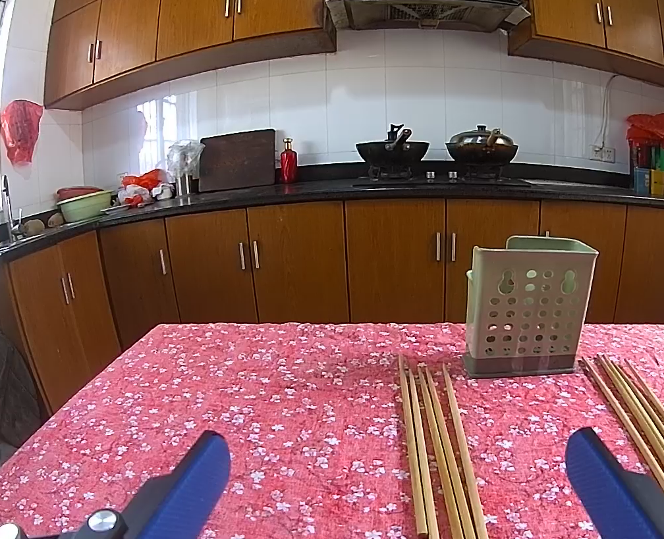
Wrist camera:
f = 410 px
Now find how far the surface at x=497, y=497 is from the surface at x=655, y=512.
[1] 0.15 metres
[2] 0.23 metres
[2] 0.23 metres
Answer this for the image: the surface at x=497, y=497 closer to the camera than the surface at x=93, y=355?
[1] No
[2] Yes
[2] Yes
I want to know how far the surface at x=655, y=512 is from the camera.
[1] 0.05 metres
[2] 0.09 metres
[1] 0.05 metres
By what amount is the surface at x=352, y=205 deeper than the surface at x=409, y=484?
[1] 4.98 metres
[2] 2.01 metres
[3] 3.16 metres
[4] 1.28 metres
[4] 1.28 metres
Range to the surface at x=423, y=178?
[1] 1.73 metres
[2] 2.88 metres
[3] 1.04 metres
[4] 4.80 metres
[1] 1.73 metres
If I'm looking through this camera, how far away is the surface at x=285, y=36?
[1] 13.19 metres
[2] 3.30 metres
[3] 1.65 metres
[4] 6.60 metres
[3] 1.65 metres
